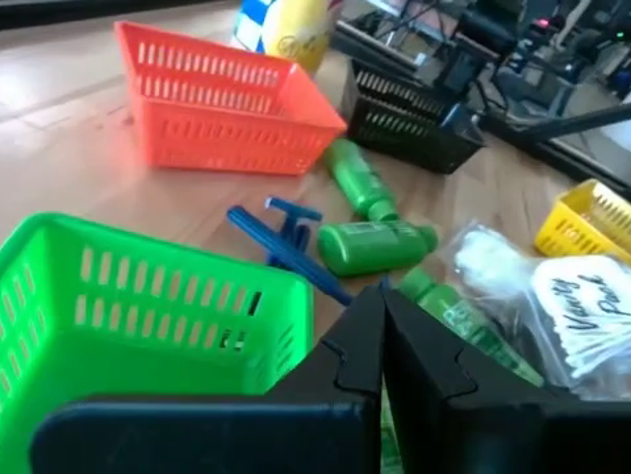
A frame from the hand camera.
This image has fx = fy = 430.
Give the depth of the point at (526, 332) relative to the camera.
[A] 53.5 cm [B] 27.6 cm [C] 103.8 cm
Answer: B
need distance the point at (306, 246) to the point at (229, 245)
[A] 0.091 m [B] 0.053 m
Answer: B
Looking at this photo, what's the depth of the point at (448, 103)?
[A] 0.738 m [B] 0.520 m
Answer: B
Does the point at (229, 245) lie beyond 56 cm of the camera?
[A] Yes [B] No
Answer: B
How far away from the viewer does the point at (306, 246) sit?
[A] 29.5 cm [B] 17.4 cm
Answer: A
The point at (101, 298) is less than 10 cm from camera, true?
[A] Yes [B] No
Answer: B
